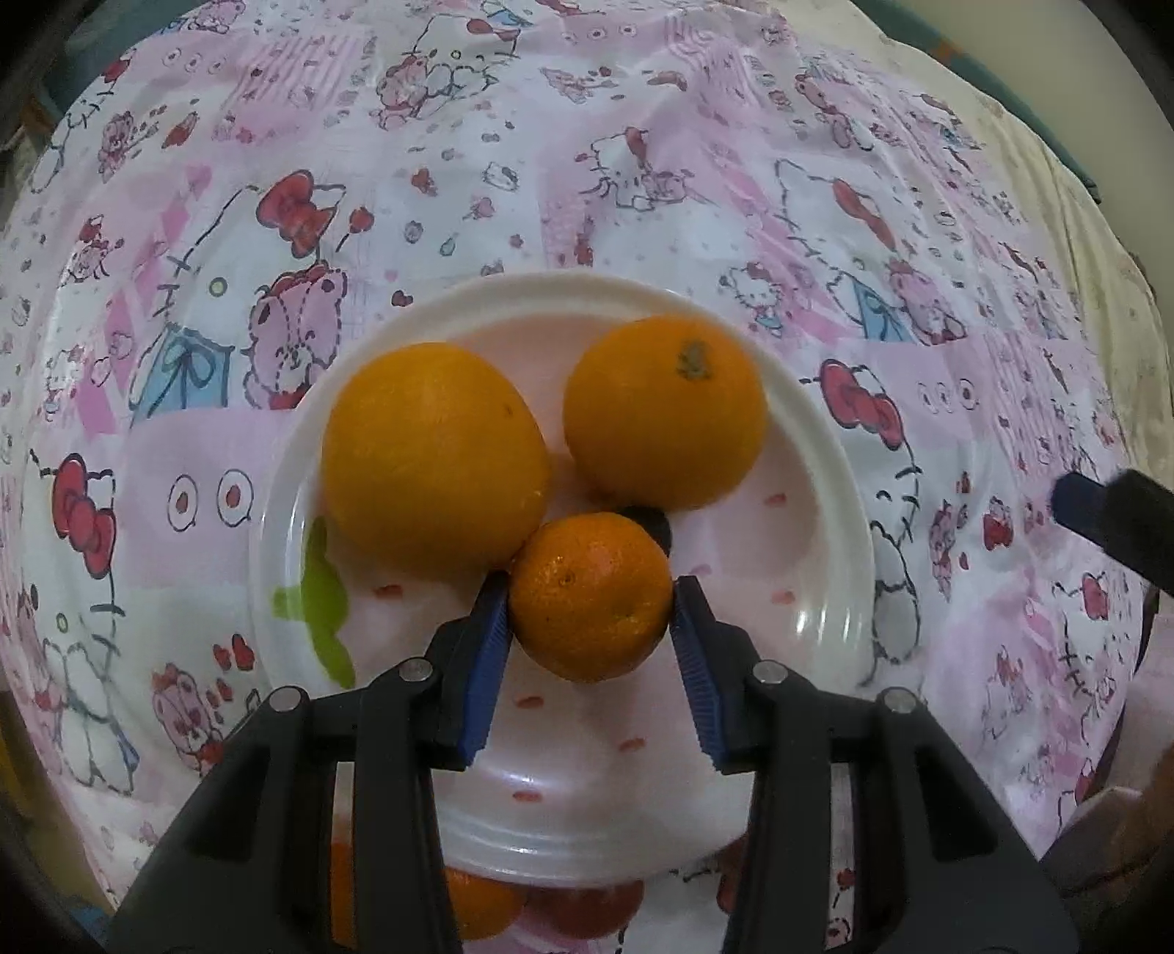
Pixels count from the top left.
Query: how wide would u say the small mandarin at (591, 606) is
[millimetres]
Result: About 40 mm, judging by the image.
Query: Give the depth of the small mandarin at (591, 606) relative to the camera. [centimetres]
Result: It's about 10.1 cm away.
